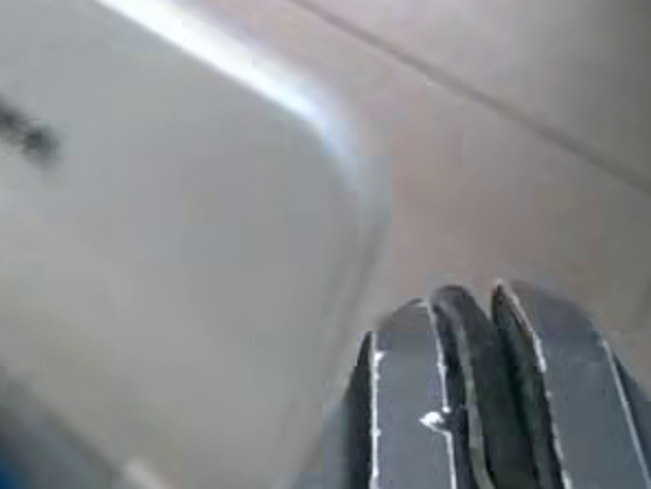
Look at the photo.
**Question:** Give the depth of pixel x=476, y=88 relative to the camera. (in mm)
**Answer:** I'd estimate 199 millimeters.

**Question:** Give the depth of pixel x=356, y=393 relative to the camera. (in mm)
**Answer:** I'd estimate 73 millimeters.

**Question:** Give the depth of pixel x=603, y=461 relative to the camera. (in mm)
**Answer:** I'd estimate 64 millimeters.

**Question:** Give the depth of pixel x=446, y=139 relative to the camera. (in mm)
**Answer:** I'd estimate 195 millimeters.

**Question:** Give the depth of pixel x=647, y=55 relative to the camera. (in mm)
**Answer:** I'd estimate 196 millimeters.

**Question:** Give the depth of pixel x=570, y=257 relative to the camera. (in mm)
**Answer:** I'd estimate 178 millimeters.

